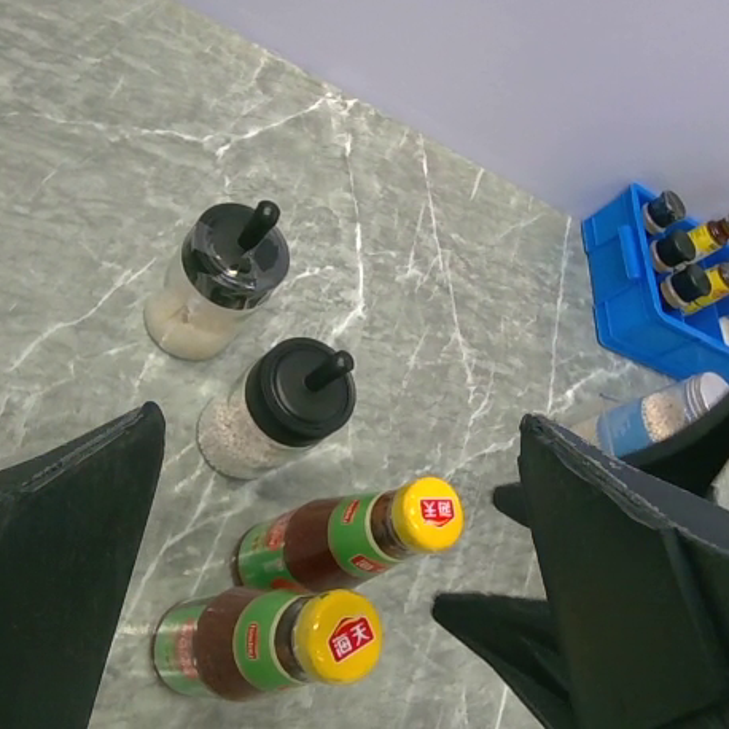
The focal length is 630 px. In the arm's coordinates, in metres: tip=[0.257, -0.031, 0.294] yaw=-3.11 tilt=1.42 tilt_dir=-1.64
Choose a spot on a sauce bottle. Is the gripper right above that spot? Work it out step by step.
Sauce bottle: pixel (236, 645)
Going straight down, the gripper lands at: (93, 578)
Error right in the picture ~ 0.042 m
Error up in the picture ~ -0.039 m
Picture right, in the arm's axes = (cos(yaw), sin(yaw)) = (cos(-3.11), sin(-3.11)) = (-1.000, -0.032)
Picture up, in the arm's axes = (-sin(yaw), cos(yaw)) = (0.032, -1.000)
Move = error right * picture right + error up * picture up = 0.042 * (-1.000, -0.032) + (-0.039) * (0.032, -1.000) = (-0.043, 0.038) m
Target = tip + move = (0.257, -0.031) + (-0.043, 0.038) = (0.214, 0.007) m
Distance to move = sqrt((-0.043)**2 + 0.038**2) = 0.057 m
Lined up (within 0.02 m)? 0.057 >= 0.02, so no
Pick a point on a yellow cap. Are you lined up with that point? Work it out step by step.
Yellow cap: pixel (339, 637)
Going straight down, the gripper lands at: (93, 578)
Error right in the picture ~ 0.058 m
Error up in the picture ~ -0.039 m
Picture right, in the arm's axes = (cos(yaw), sin(yaw)) = (cos(-3.11), sin(-3.11)) = (-1.000, -0.032)
Picture up, in the arm's axes = (-sin(yaw), cos(yaw)) = (0.032, -1.000)
Move = error right * picture right + error up * picture up = 0.058 * (-1.000, -0.032) + (-0.039) * (0.032, -1.000) = (-0.059, 0.037) m
Target = tip + move = (0.257, -0.031) + (-0.059, 0.037) = (0.198, 0.006) m
Distance to move = sqrt((-0.059)**2 + 0.037**2) = 0.070 m
Lined up (within 0.02 m)? 0.070 >= 0.02, so no
